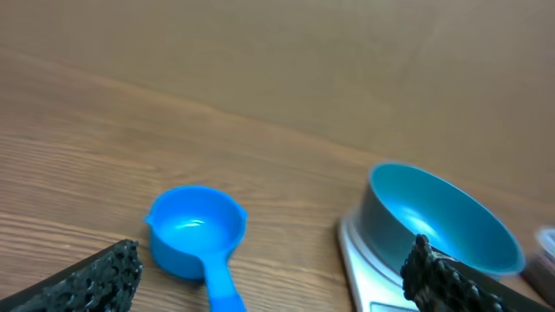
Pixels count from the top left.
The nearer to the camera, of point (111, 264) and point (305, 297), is point (111, 264).
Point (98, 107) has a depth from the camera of 45.4 centimetres.
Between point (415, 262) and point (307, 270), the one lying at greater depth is point (307, 270).
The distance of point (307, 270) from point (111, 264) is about 26.3 centimetres.
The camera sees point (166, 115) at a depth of 50.0 centimetres.
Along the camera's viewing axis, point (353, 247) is 33.4 centimetres out.
